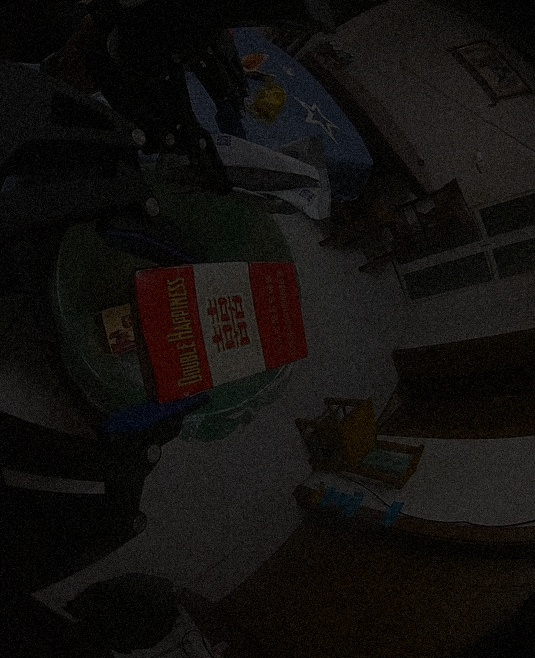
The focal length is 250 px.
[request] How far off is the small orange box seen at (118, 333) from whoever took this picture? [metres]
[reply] about 0.234 m
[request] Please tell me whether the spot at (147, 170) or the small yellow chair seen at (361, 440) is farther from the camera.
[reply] the small yellow chair seen at (361, 440)
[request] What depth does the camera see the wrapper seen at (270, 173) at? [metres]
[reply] about 0.153 m
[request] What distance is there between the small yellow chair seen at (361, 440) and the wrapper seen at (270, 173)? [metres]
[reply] about 1.133 m
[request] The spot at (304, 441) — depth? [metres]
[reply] about 1.150 m
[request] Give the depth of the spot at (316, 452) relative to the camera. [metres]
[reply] about 1.189 m
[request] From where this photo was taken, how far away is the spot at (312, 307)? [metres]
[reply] about 1.319 m
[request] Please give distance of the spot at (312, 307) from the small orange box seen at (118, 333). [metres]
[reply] about 1.169 m
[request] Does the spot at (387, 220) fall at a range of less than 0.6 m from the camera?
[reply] no
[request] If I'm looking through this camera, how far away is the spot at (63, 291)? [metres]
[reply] about 0.140 m
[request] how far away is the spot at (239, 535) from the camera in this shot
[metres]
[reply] about 0.857 m
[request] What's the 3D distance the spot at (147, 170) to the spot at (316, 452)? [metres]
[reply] about 1.330 m
